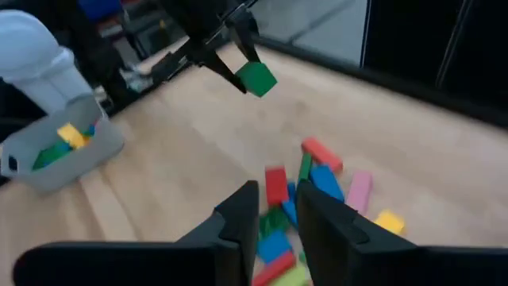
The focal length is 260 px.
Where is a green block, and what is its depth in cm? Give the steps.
Pixel: (255, 75)
Edges: (246, 87), (267, 68)
Size in pixels = √((267 - 246)² + (87 - 68)²) = 28 px
Real size ≈ 3.4 cm
Distance from the camera = focal length · real size / size in pixels = 260 · 3.4 / 28 = 31.6 cm
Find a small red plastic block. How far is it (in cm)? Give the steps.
Pixel: (323, 155)
Edges: (304, 141), (341, 170)
Size in pixels = √((341 - 304)² + (170 - 141)²) = 47 px
Real size ≈ 7.8 cm
Distance from the camera = focal length · real size / size in pixels = 260 · 7.8 / 47 = 43.1 cm
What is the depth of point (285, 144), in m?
0.460
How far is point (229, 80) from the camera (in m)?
0.337
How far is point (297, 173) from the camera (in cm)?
41.3
